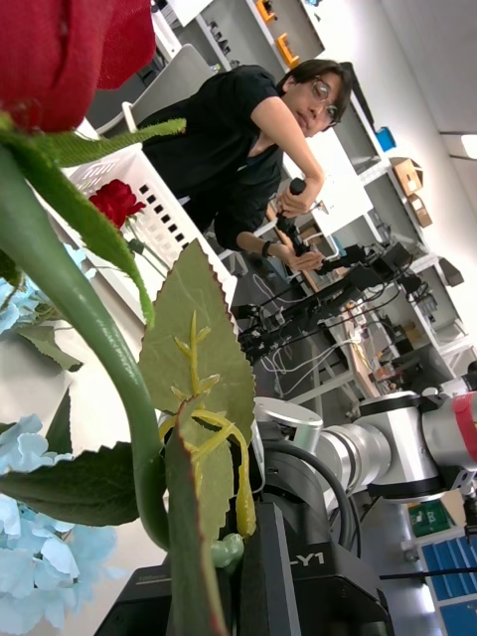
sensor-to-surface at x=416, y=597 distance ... 12 ft.
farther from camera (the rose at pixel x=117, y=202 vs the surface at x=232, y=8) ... The surface at x=232, y=8.
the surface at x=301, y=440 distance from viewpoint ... 1 ft.
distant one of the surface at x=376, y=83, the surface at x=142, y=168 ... The surface at x=376, y=83.
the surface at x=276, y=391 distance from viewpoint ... 11 ft.
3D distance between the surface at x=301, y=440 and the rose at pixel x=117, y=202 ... 2 ft.
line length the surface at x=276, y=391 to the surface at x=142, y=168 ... 9 ft.
